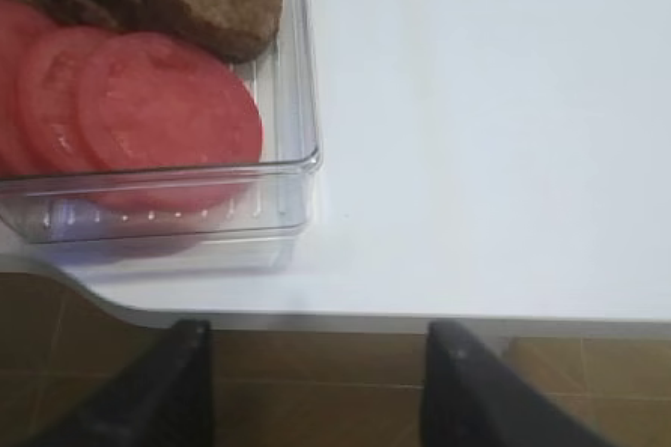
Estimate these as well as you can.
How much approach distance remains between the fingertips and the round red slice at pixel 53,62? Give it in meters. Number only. 0.19
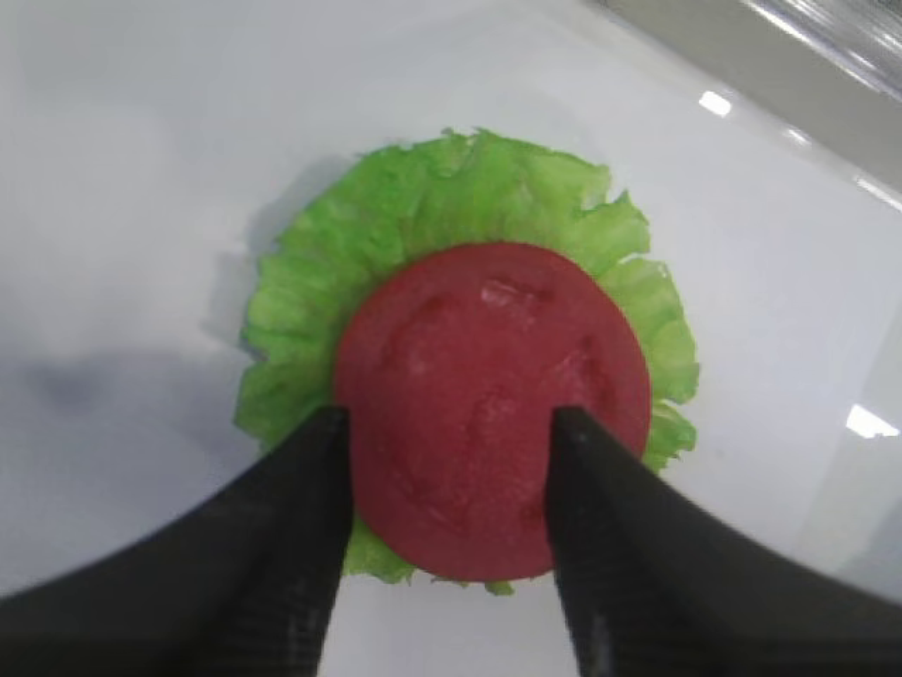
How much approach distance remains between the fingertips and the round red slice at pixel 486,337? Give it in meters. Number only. 0.04
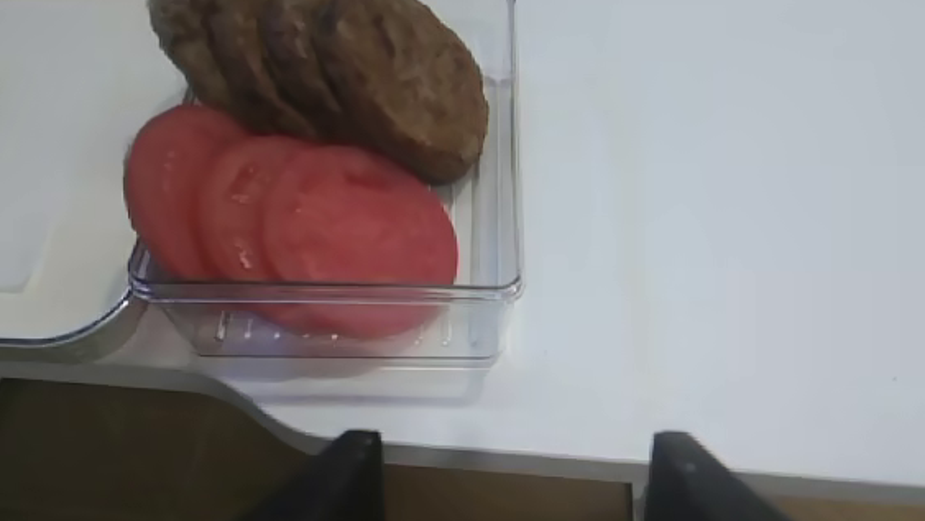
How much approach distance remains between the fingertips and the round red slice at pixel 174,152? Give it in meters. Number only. 0.18
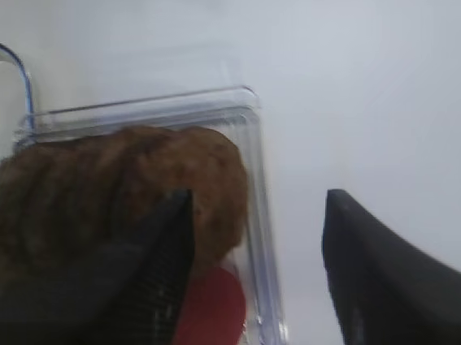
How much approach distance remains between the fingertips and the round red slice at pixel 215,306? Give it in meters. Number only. 0.09
